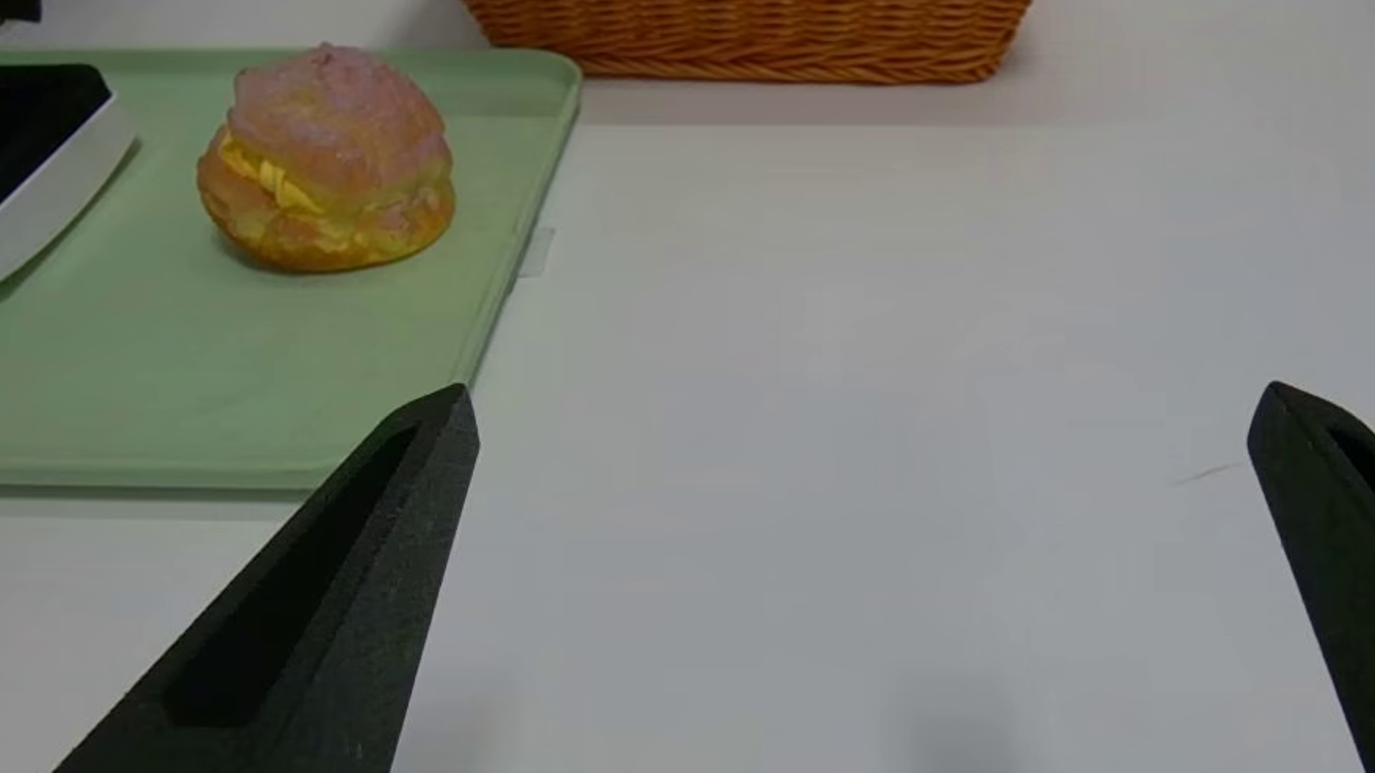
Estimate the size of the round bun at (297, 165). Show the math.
Physical span ≈ 7.8 cm
Edge pixels: (198, 186), (444, 134)
Apparent span = √((444 - 198)² + (186 - 134)²) = 251 px
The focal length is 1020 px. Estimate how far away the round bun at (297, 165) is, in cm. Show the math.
Depth = focal length · physical span / apparent span = 1020 · 7.8 / 251 = 31.7 cm
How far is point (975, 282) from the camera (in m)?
0.335
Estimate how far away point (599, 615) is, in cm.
23.4
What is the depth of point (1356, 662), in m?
0.095
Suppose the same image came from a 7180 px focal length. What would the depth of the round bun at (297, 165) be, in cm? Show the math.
Depth = focal length · physical span / apparent span = 7180 · 7.8 / 251 = 223.1 cm
